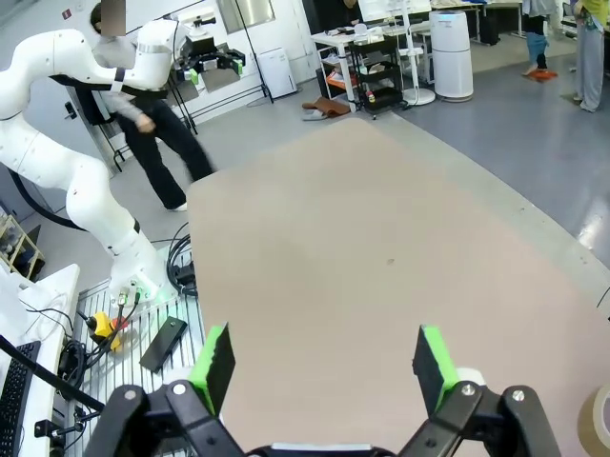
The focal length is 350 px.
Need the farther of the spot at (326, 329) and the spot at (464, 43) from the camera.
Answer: spot at (464, 43)
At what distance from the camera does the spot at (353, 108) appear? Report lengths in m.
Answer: 3.1
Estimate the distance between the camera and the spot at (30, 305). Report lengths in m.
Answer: 0.9
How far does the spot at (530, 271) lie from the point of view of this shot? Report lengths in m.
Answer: 0.5
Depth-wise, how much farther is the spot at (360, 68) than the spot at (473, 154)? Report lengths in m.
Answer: 0.5
